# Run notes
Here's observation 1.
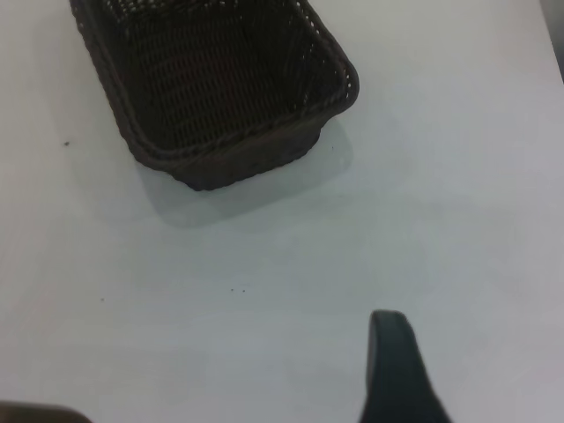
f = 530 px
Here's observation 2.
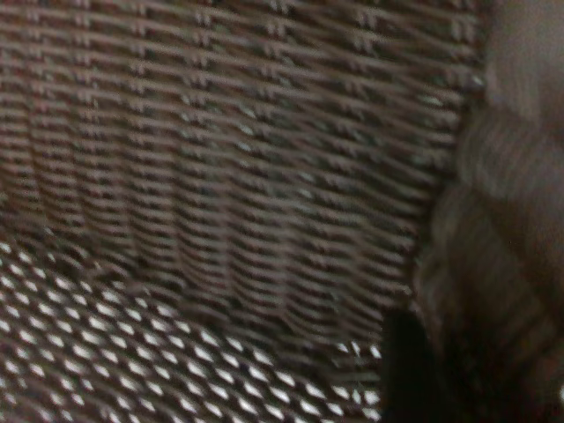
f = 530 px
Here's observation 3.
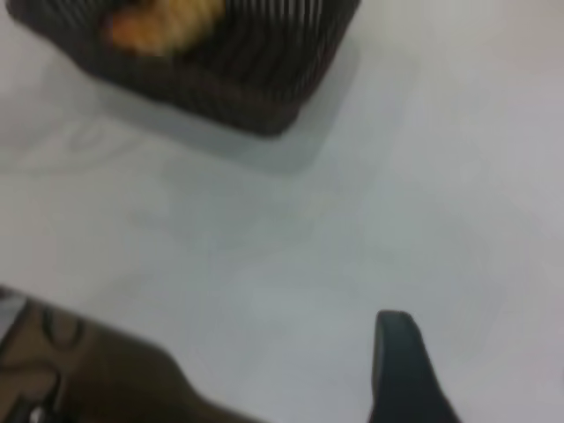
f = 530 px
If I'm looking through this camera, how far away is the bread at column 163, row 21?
52.2 centimetres
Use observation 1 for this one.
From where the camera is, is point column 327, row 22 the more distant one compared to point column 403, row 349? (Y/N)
Y
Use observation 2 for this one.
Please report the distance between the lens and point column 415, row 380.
9.4 centimetres
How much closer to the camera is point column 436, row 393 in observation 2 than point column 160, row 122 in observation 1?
43.7 centimetres
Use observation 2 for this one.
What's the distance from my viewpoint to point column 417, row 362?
10.0 centimetres
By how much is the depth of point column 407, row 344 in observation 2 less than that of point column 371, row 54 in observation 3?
47.8 centimetres
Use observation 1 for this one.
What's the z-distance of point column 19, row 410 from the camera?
40.3 centimetres
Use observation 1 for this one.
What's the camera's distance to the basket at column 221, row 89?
55.7 centimetres
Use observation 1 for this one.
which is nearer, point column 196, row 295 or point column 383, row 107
point column 196, row 295
